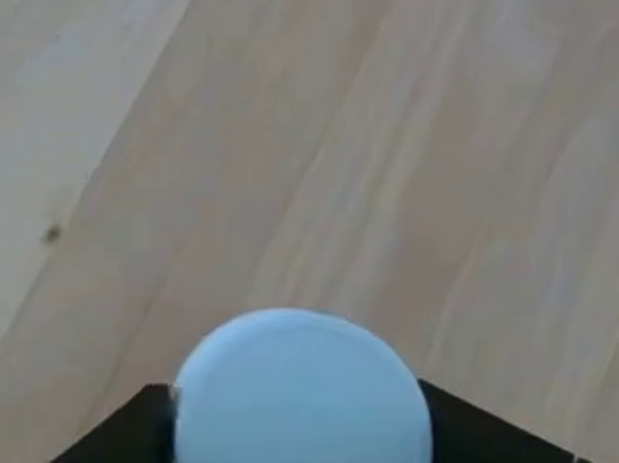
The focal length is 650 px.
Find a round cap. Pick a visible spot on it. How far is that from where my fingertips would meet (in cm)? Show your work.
Where the fingertips would meet: pixel (281, 403), depth ≈ 11.0 cm
Round cap: pixel (302, 416), depth ≈ 8.9 cm
Forward = object depth − fingertip depth = 8.9 − 11.0 = -2.1 cm
Right of the fingertips ≈ 0.1 cm
Down from the fingertips ≈ -0.2 cm
Total distance = √(forward² + right² + down²) = √((-2.1)² + 0.1² + (-0.2)²) = 2.1 cm
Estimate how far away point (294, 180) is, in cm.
16.5
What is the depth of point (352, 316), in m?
0.163
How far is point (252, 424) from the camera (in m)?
0.089
